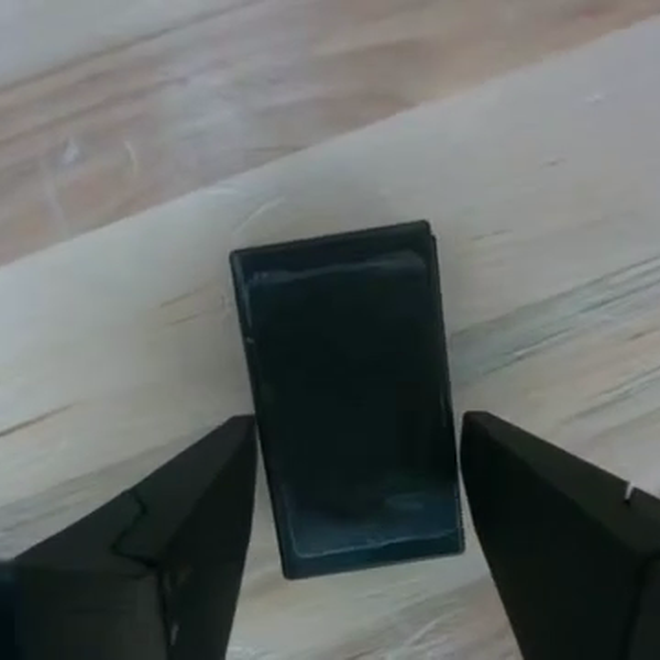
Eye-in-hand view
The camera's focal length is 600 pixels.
distance from fingertips to the flat black rectangle:
1.3 cm
